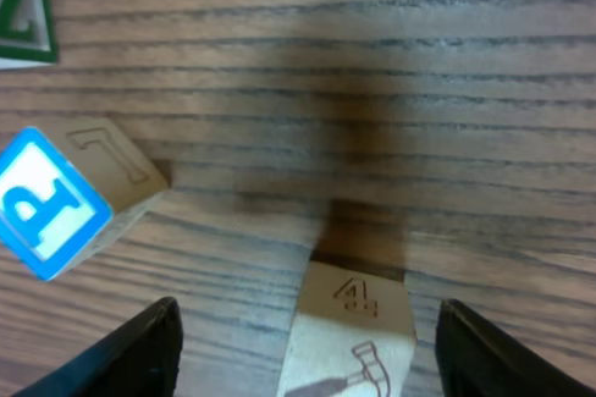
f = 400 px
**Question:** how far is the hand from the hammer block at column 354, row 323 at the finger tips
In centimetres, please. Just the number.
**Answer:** 1.2

